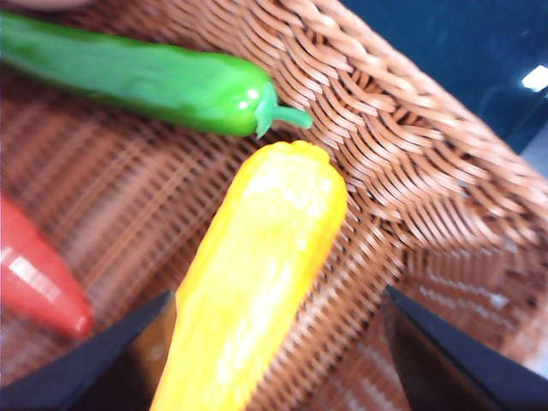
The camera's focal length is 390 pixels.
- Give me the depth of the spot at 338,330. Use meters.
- I'd say 0.184 m.
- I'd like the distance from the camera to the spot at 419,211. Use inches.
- It's about 6.5 in away.
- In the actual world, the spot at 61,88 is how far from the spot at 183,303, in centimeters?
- 10.7 cm or so.
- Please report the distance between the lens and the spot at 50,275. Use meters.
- Looks like 0.162 m.
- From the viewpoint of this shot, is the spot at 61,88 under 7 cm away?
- No
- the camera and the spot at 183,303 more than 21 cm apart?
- No
